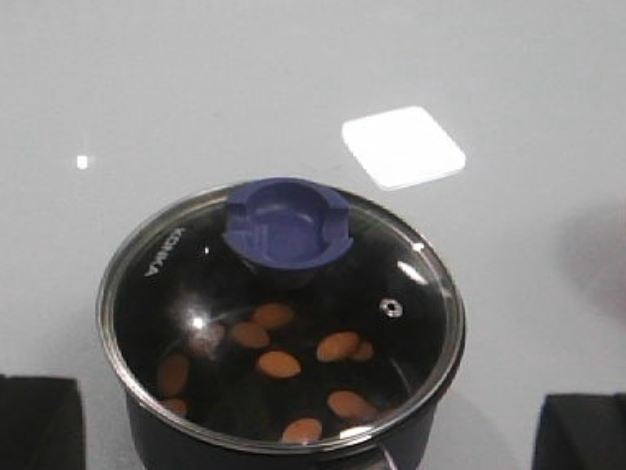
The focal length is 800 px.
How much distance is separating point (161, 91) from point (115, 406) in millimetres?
320

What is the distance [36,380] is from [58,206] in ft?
1.569

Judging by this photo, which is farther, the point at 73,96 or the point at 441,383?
the point at 73,96

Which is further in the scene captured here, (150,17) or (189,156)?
(150,17)

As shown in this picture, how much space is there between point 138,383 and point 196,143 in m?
0.315

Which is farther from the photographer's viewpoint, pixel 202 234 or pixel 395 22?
pixel 395 22

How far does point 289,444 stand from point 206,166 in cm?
32.1

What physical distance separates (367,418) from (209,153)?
0.330 metres

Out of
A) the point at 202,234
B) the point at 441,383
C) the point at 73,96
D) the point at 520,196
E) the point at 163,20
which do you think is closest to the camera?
the point at 441,383

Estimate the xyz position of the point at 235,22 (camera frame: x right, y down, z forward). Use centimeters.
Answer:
(-7.3, -20.1, 76.7)

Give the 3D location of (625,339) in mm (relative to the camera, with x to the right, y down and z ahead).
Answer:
(192, 64, 497)

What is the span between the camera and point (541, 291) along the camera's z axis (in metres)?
0.525

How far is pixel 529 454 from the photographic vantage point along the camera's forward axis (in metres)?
0.431

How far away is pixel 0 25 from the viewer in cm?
73.7

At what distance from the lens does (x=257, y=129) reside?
25.31 inches

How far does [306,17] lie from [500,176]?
280mm

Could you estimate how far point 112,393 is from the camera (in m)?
0.442

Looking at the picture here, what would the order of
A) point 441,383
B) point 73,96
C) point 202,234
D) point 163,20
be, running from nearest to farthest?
point 441,383 → point 202,234 → point 73,96 → point 163,20

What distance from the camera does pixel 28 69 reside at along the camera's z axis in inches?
27.01

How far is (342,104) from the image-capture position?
67.5 cm

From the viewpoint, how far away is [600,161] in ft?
2.080

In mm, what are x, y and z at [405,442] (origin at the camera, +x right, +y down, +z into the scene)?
(41, 92, 355)

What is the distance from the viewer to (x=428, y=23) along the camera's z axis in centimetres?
78.5
